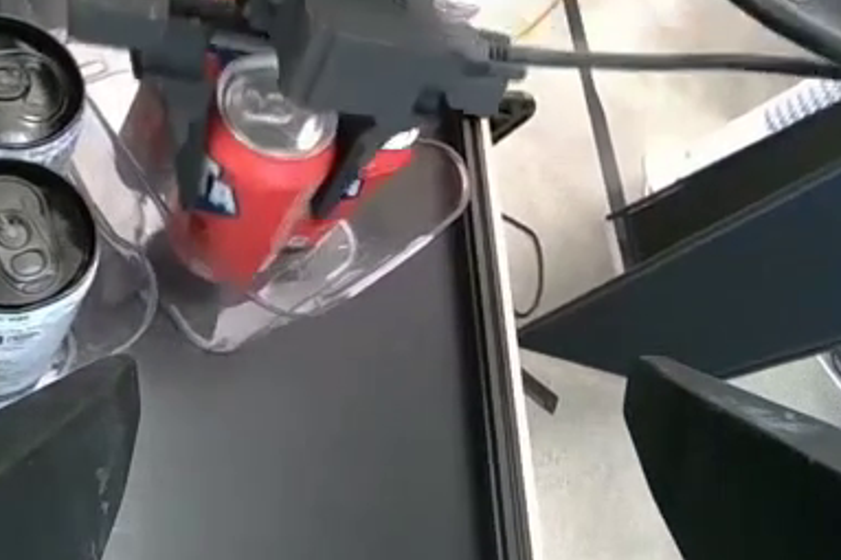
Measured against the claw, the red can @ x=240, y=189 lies left.
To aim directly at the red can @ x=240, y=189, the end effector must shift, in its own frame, down.
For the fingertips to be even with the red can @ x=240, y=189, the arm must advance 8.3 inches.
